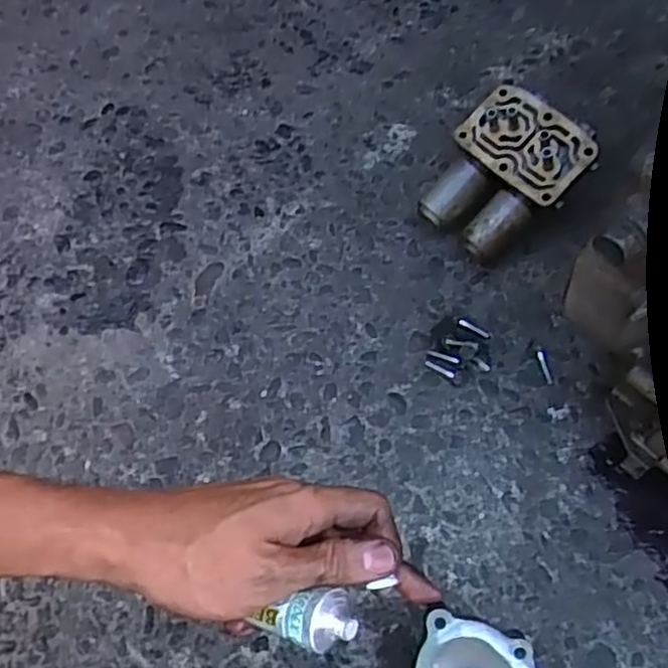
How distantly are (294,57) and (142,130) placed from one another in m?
0.173

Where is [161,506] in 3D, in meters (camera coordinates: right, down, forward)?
(-0.081, 0.081, 0.336)

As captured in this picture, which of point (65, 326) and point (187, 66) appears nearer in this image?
point (65, 326)

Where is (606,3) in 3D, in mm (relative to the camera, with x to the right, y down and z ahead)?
(285, -346, 747)

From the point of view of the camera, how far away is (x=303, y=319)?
0.573 meters

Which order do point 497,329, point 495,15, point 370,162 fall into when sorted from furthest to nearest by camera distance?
point 495,15 > point 370,162 > point 497,329

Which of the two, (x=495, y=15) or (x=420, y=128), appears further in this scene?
(x=495, y=15)

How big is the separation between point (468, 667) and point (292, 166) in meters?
0.439

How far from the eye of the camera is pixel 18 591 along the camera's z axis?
479mm

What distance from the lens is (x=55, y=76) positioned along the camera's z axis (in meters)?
0.714

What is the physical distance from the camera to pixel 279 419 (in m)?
0.534

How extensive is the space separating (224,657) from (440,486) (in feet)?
0.598

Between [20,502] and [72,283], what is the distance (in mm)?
320

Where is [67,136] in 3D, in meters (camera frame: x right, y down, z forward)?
(-0.251, -0.187, 0.673)

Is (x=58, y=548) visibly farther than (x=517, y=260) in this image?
No

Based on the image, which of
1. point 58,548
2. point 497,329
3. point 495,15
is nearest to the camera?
point 58,548

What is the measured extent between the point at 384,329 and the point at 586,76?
0.353m

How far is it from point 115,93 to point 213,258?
0.751 feet

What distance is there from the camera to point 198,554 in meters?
0.321

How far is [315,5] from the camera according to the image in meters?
0.762

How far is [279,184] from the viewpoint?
25.24 inches

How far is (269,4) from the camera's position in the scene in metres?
0.763

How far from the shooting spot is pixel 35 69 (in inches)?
28.29
